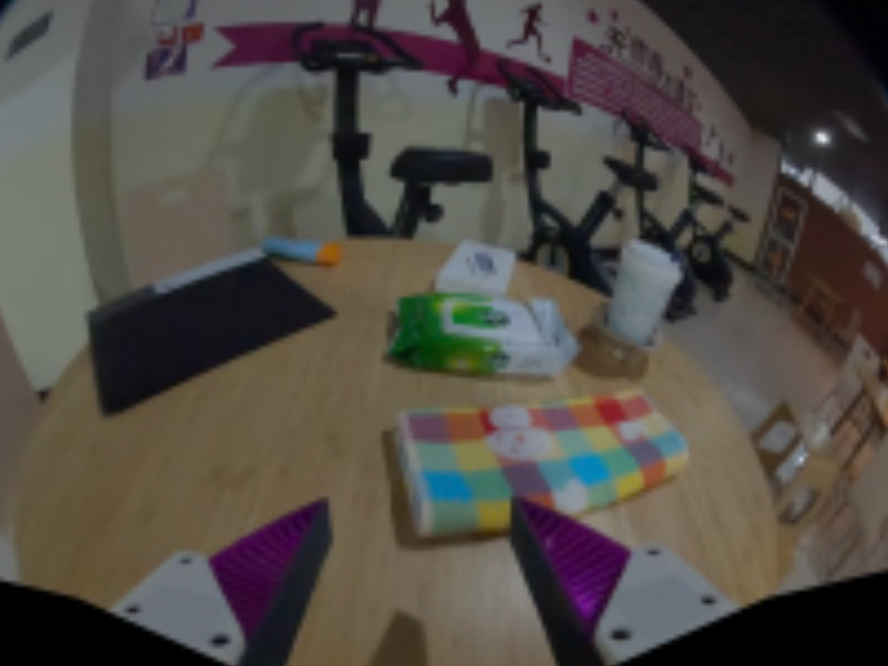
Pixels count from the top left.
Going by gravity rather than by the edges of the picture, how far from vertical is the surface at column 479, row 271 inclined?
86°
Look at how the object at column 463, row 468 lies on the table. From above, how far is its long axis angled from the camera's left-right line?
16°
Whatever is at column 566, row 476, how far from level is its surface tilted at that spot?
1°
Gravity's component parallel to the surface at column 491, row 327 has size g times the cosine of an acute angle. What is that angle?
85°
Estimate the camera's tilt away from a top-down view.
58°
